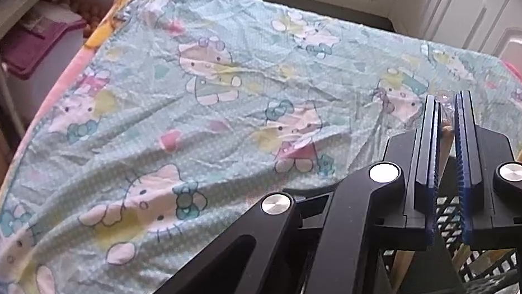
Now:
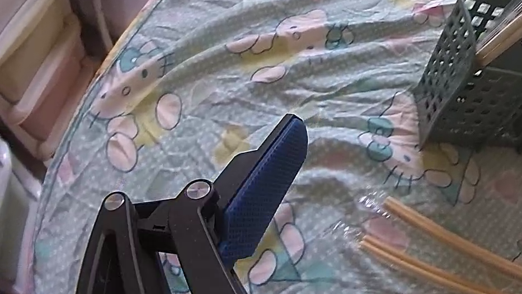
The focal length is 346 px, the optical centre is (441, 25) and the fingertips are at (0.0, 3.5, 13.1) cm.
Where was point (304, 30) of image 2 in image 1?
[151, 198]
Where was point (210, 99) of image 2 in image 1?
[76, 277]
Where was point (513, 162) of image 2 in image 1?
out of view
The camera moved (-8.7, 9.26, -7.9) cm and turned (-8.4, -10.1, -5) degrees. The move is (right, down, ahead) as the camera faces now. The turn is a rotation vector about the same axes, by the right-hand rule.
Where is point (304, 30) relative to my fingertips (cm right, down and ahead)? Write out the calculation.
Match in image 1: (151, 198)
Lens distortion: too large to triangulate
Depth: about 33.4 cm
Right of the camera: about -14.0 cm
Down from the camera: about 0.5 cm
From the fingertips = (right, down, depth) - fingertips = (-14.0, 0.5, 33.4) - (0.0, 3.5, 13.1) = (-14.0, -3.0, 20.3) cm
Is that point where the fingertips would close? no
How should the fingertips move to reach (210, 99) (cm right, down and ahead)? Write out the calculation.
Match in image 1: (76, 277)
Lens distortion: too large to triangulate
Depth: about 23.5 cm
Right of the camera: about -19.2 cm
Down from the camera: about 6.1 cm
From the fingertips = (right, down, depth) - fingertips = (-19.2, 6.1, 23.5) - (0.0, 3.5, 13.1) = (-19.2, 2.6, 10.4) cm
Is that point where the fingertips would close? no
